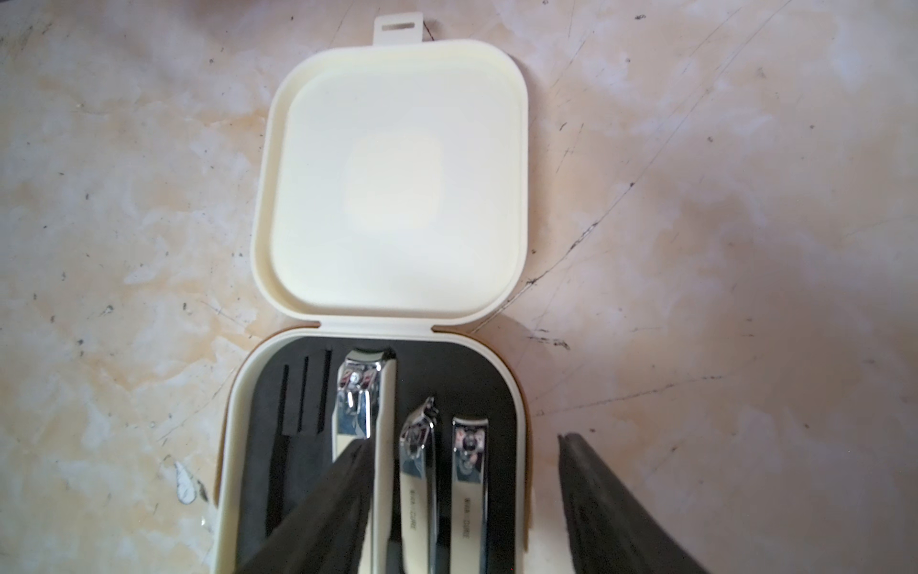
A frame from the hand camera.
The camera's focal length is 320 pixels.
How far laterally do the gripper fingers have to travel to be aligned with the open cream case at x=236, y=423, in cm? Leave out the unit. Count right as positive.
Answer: -8.3
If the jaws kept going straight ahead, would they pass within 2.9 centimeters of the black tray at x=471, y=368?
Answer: yes
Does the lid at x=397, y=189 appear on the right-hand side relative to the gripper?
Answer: no
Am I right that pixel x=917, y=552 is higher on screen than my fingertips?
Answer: no
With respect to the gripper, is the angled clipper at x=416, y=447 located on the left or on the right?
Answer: left
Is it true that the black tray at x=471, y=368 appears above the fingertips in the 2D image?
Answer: yes
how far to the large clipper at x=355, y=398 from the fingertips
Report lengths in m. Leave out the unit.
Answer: 0.041
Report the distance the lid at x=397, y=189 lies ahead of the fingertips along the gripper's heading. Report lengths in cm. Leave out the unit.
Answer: 7.7
